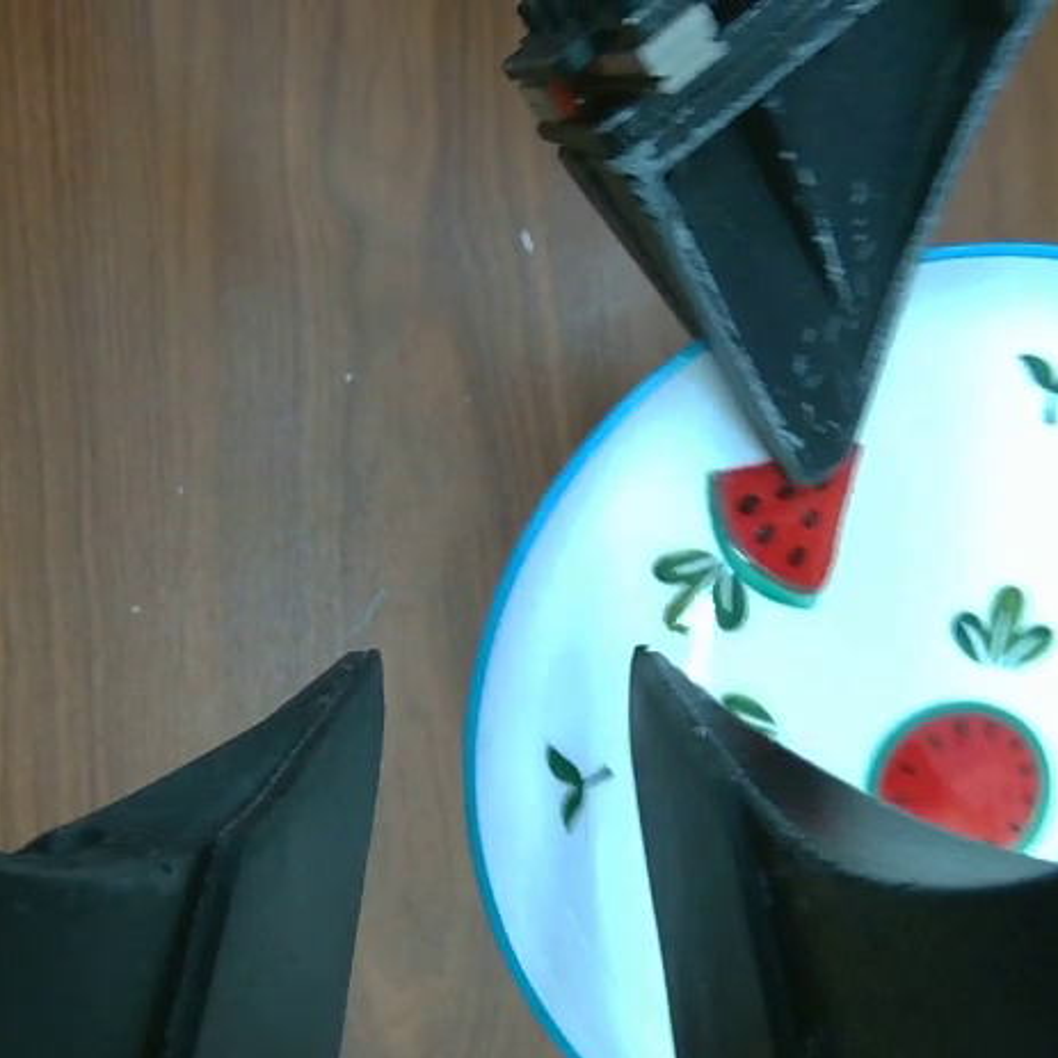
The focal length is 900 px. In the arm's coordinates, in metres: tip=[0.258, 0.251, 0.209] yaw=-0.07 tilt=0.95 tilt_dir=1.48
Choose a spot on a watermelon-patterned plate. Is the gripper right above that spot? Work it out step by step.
Watermelon-patterned plate: at (979, 622)
Going straight down, the gripper lands at: (500, 663)
Gap right in the picture ≈ 0.102 m
Gap up in the picture ≈ 0.008 m
Picture right, in the arm's axes = (cos(yaw), sin(yaw)) = (cos(-0.07), sin(-0.07)) = (0.998, -0.070)
Picture up, in the arm's axes = (-sin(yaw), cos(yaw)) = (0.070, 0.998)
Move = gap right * picture right + gap up * picture up = 0.102 * (0.998, -0.070) + 0.008 * (0.070, 0.998) = (0.102, 0.001) m
New position = tip + move = (0.258, 0.251) + (0.102, 0.001) = (0.360, 0.252) m
Length of the move = sqrt(0.102^2 + 0.001^2) = 0.102 m
Lined up (within 0.02 m)? 0.102 >= 0.02, so no
